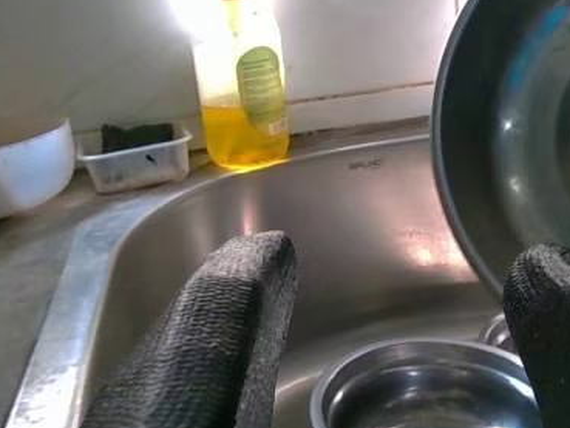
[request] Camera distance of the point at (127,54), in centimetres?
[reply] around 55 centimetres
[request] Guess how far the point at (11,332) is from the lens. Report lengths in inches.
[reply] around 13 inches
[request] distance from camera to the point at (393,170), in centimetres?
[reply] around 56 centimetres
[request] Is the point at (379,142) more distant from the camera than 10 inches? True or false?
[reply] true
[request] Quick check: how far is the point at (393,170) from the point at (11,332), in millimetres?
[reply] around 344 millimetres
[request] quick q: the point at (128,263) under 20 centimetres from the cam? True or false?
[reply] false
